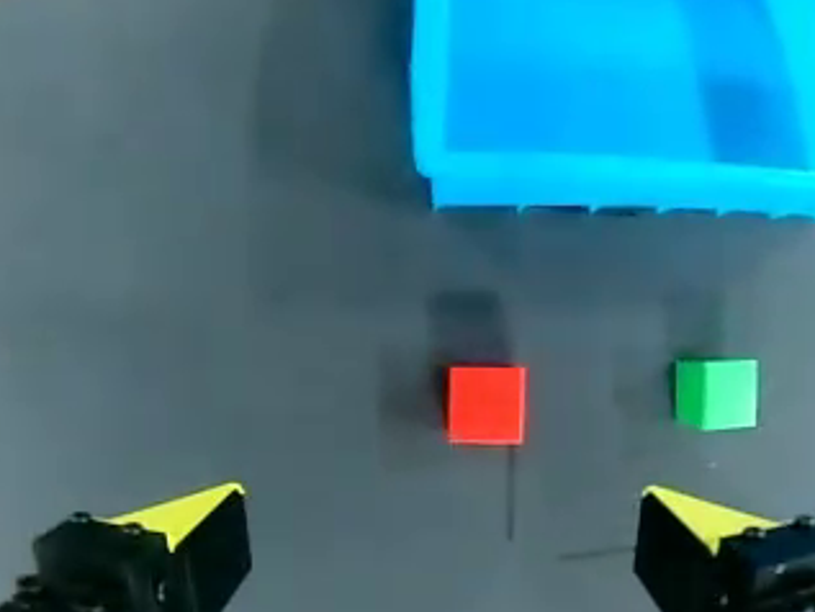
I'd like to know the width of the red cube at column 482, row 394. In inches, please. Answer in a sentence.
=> I'd put it at 1.1 inches.
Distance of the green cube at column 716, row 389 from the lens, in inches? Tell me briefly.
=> Looks like 8.1 inches.
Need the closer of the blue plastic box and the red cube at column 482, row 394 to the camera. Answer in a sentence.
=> That's the red cube.
